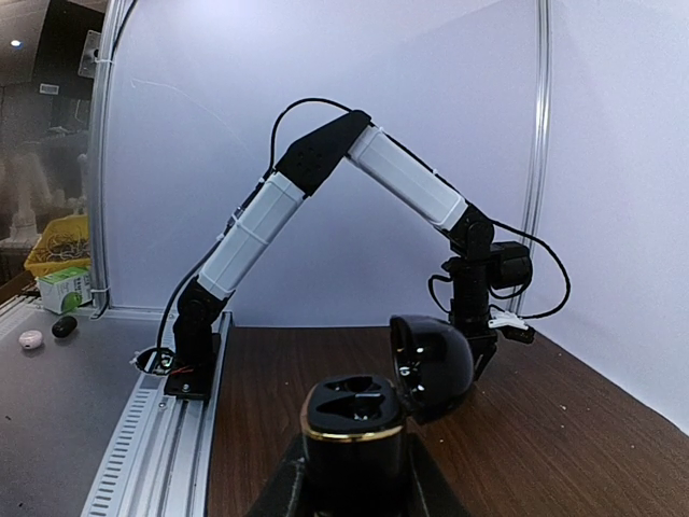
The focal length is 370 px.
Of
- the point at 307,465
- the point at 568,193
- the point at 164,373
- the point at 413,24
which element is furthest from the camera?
the point at 568,193

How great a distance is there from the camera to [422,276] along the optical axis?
82.6 centimetres

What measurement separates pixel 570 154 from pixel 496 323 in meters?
0.491

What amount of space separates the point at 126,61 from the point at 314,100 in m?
0.407

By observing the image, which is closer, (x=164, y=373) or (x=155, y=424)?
(x=155, y=424)

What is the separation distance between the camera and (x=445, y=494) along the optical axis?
0.209ft

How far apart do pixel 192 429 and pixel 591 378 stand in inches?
27.16

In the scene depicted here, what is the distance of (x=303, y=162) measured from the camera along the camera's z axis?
443 mm

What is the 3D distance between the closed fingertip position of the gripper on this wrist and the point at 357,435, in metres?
0.033

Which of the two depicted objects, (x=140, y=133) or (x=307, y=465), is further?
(x=140, y=133)

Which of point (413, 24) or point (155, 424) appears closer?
point (155, 424)

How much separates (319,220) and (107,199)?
17.79 inches

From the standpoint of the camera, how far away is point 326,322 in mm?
795

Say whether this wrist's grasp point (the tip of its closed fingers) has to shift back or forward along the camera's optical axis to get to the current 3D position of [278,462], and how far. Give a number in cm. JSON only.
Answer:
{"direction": "forward", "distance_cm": 27.7}

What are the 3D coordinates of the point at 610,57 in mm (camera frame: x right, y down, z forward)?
(569, -433, 572)

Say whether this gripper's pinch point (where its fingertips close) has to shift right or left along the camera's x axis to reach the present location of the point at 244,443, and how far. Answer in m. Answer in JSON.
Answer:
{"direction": "left", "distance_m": 0.129}

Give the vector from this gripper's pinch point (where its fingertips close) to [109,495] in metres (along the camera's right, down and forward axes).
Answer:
(-0.247, 0.190, 0.168)

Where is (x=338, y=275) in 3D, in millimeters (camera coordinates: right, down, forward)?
(-24, 40, 776)

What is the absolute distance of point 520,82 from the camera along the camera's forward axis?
778 mm

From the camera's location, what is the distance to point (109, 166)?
0.616m

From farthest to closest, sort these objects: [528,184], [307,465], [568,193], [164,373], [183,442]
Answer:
[528,184]
[568,193]
[164,373]
[183,442]
[307,465]

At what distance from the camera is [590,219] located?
68.0 centimetres

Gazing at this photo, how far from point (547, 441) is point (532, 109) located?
2.516 feet

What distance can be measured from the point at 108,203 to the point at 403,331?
753 millimetres

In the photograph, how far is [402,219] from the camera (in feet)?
2.562

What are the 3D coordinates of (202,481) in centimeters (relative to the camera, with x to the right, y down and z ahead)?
(-15.6, 24.0, 31.6)

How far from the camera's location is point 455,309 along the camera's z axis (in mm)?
543
